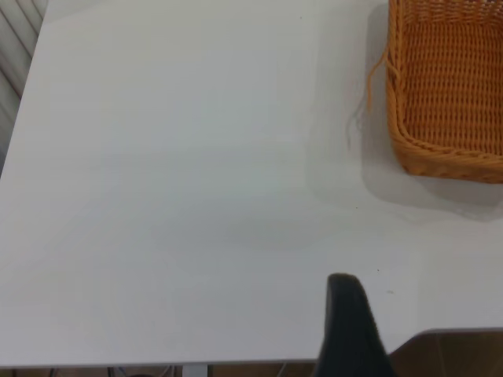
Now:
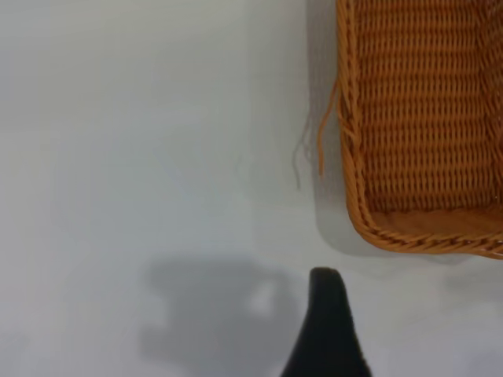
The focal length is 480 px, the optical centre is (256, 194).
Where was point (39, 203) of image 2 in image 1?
[141, 130]
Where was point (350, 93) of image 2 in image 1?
[396, 49]
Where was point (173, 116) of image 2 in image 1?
[253, 85]
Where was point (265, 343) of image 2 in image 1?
[306, 259]
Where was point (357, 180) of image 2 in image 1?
[397, 108]
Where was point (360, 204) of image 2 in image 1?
[398, 123]
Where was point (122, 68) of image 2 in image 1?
[221, 51]
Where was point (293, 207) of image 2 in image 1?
[343, 159]
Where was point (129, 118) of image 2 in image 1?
[220, 83]
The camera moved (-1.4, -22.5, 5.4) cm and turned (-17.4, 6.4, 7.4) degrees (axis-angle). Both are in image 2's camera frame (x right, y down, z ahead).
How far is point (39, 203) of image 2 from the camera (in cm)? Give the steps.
In image 1: (141, 130)
Lens distortion: small
Corrected for the turn = (141, 130) rotated by (17.4, -6.4, -7.4) degrees = (50, -13)
Parallax in y = -13 − 203 = -216 px
Pixels from centre = -13 − 194 = -207 px
Depth = (focal length × move down − pixels from centre × move ahead) ÷ parallax = (480 × (-22.5) − (-207) × 5.4) ÷ (-216) = (-10800 − (-1117.8)) ÷ (-216) = -9682.2 ÷ (-216) = 44.8 cm
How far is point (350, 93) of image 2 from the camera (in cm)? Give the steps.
In image 1: (396, 49)
Lens distortion: small
Corrected for the turn = (396, 49) rotated by (17.4, -6.4, -7.4) degrees = (324, -142)
Parallax in y = -142 − 93 = -235 px
Pixels from centre = -142 − 194 = -336 px
Depth = (focal length × move down − pixels from centre × move ahead) ÷ parallax = (480 × (-22.5) − (-336) × 5.4) ÷ (-235) = (-10800 − (-1814.4)) ÷ (-235) = -8985.6 ÷ (-235) = 38.2 cm
